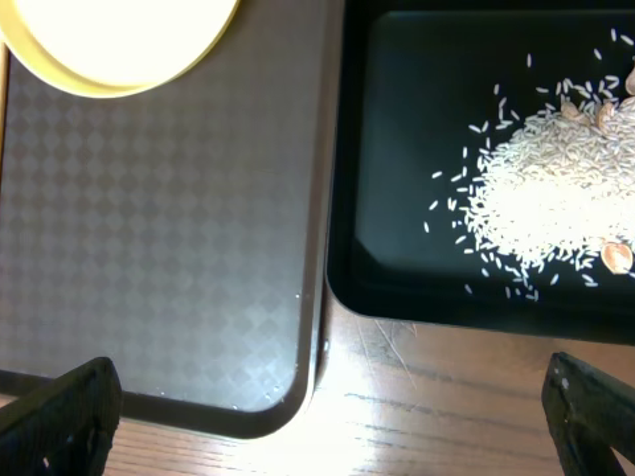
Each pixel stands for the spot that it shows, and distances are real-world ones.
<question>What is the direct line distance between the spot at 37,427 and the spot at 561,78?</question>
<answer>roughly 27.7 cm</answer>
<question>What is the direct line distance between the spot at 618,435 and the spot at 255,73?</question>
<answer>roughly 26.0 cm</answer>
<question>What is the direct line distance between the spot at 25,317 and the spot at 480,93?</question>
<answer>roughly 34.8 cm</answer>
